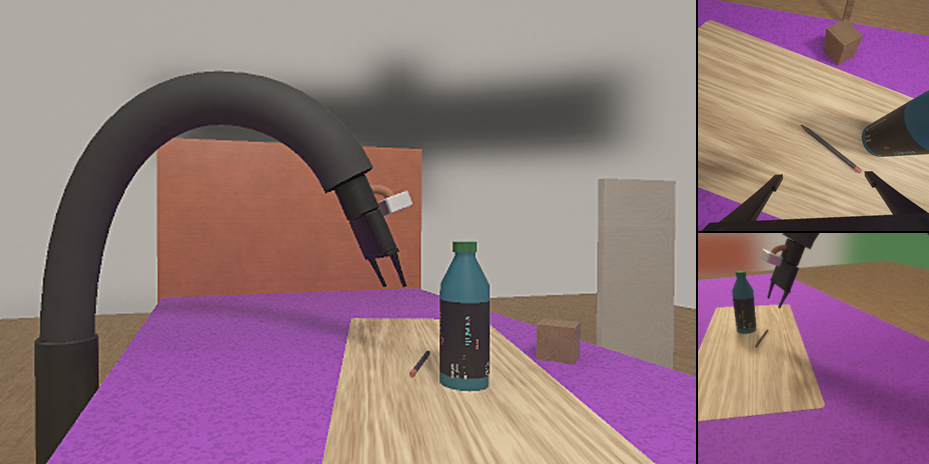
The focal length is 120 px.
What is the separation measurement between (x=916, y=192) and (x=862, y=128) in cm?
13.6

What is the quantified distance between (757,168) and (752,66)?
0.194m

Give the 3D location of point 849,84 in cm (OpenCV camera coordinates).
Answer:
(7.8, -6.6, 26.0)

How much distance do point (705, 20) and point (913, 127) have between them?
0.439 meters

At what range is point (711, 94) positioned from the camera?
0.777 feet

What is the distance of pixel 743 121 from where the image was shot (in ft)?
0.731

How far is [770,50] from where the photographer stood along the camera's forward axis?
27.9cm

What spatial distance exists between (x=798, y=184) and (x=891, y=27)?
6.141ft

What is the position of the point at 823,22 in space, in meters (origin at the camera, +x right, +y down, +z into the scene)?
(0.029, -0.242, 0.323)

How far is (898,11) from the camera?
4.871 feet

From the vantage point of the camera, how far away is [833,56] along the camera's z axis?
27.0cm

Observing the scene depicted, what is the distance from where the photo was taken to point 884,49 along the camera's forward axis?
30.4cm

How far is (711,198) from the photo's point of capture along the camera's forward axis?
0.608 feet

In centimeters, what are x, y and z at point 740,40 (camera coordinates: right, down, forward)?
(-15.3, -16.1, 28.3)

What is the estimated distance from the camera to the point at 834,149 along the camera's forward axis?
0.674 ft

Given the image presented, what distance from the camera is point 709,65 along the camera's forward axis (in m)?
0.258

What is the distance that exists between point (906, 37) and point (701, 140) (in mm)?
514
